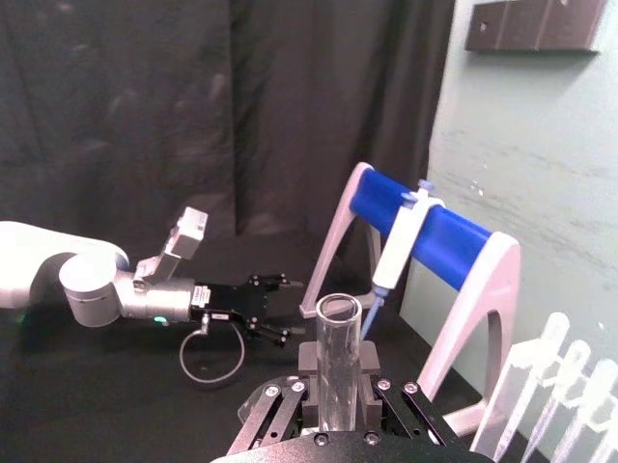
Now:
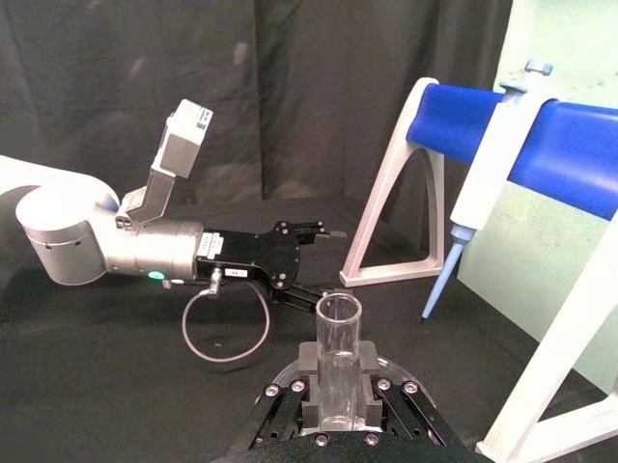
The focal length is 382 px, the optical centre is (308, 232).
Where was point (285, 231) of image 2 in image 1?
[256, 282]
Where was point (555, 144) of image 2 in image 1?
[436, 236]
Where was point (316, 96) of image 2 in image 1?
[283, 150]
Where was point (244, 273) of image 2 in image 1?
[226, 317]
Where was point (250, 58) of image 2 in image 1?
[227, 121]
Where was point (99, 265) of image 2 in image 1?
[115, 311]
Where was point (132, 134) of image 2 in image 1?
[125, 183]
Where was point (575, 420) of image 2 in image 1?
[456, 417]
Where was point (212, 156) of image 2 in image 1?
[193, 199]
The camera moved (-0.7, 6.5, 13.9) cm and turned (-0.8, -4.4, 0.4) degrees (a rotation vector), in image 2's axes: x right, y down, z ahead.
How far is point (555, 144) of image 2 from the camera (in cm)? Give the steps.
Match in image 1: (436, 236)
Lens distortion: small
With the camera's turn undone = (436, 236) rotated by (0.8, 4.4, -0.4) degrees = (470, 230)
Shift in y = 230 - 144 = 86 px
Pixels from centre = 230 - 232 = -2 px
Depth = (focal length * move down - pixels from centre * move ahead) / shift = (382 * 6.5 - (-2) * 13.9) / 86 = (2483 - (-27.8)) / 86 = 2510.8 / 86 = 29.2 cm
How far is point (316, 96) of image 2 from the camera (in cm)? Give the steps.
Match in image 1: (283, 150)
Lens distortion: small
With the camera's turn undone = (283, 150) rotated by (0.8, 4.4, -0.4) degrees = (312, 145)
Shift in y = 145 - 96 = 49 px
Pixels from centre = 145 - 232 = -87 px
Depth = (focal length * move down - pixels from centre * move ahead) / shift = (382 * 6.5 - (-87) * 13.9) / 49 = (2483 - (-1209.3)) / 49 = 3692.3 / 49 = 75.4 cm
